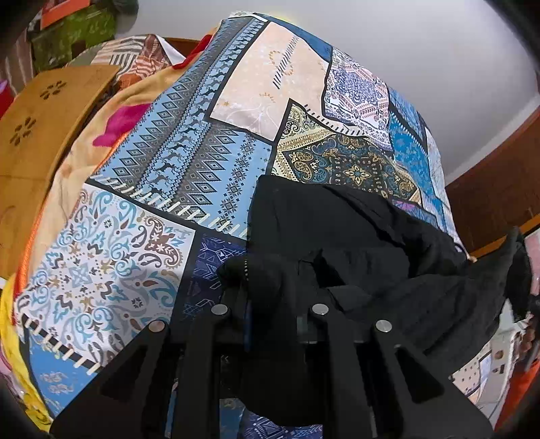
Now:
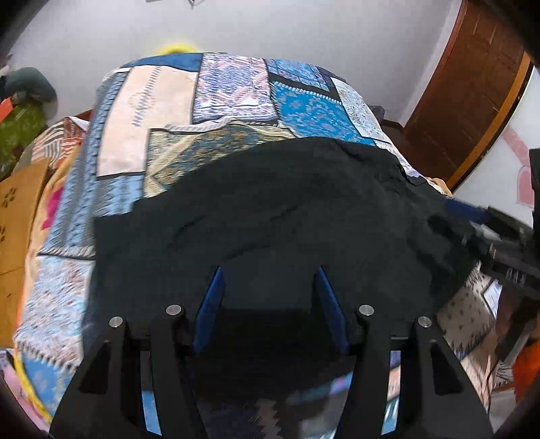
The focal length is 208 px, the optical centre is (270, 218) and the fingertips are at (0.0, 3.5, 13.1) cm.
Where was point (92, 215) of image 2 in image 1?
[194, 163]
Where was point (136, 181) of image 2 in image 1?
[261, 149]
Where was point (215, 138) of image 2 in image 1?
[349, 146]
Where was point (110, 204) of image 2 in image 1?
[225, 161]
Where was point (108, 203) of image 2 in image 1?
[221, 158]
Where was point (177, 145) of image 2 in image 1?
[312, 132]
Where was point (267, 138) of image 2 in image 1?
[399, 175]
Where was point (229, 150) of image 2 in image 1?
[368, 169]
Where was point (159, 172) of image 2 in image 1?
[291, 152]
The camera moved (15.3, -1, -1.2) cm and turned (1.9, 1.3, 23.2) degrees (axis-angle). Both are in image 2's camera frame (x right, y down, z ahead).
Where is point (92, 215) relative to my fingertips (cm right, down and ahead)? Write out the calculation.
Match in image 1: (194, 163)
Lens distortion: too large to triangulate
Depth by eye ≈ 21.0 cm
Right of the camera ≈ -24.9 cm
Down from the camera ≈ -0.3 cm
Offset = (right, down, depth) - fingertips = (-24.9, -0.3, 21.0) - (0.0, 3.5, 13.1) = (-24.9, -3.8, 7.9) cm
Between the fingers? no
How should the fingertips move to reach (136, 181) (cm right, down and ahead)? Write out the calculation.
Match in image 1: (261, 149)
Lens distortion: too large to triangulate
Depth by eye ≈ 25.3 cm
Right of the camera ≈ -19.6 cm
Down from the camera ≈ -5.3 cm
Offset = (right, down, depth) - fingertips = (-19.6, -5.3, 25.3) - (0.0, 3.5, 13.1) = (-19.6, -8.8, 12.2) cm
Between the fingers? no
